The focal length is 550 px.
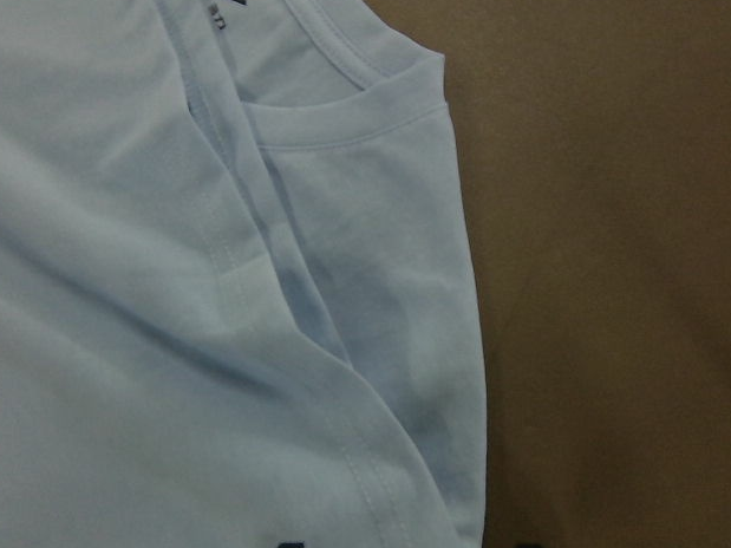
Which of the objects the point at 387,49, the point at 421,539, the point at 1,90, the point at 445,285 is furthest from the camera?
the point at 1,90

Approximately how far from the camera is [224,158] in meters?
0.21

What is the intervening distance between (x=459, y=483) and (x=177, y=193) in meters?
0.15

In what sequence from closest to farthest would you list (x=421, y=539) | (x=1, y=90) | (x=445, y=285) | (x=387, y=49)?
1. (x=421, y=539)
2. (x=445, y=285)
3. (x=387, y=49)
4. (x=1, y=90)

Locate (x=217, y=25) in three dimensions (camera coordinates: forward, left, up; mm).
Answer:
(225, 61, 103)

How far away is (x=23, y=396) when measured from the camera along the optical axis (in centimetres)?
20.8

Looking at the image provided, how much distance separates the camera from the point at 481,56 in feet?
0.67

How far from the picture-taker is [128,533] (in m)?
0.19

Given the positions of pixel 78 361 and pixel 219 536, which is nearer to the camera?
pixel 219 536

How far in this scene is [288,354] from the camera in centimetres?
19.2

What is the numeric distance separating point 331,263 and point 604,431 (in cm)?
10.5

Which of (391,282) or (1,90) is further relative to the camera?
(1,90)

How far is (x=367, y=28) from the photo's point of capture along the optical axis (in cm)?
21.3

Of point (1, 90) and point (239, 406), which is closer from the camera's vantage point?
point (239, 406)

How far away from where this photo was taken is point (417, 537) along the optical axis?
6.59 inches

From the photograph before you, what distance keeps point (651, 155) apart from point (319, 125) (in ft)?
0.39

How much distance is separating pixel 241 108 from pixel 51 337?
11.5 centimetres

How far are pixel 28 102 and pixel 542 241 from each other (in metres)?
0.22

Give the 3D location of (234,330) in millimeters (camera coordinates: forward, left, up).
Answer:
(197, 47, -20)

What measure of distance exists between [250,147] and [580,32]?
0.422 feet

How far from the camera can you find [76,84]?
9.15 inches

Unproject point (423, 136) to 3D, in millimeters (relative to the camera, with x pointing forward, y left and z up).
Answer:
(200, -21, 50)

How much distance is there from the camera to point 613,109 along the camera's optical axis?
19.0 centimetres
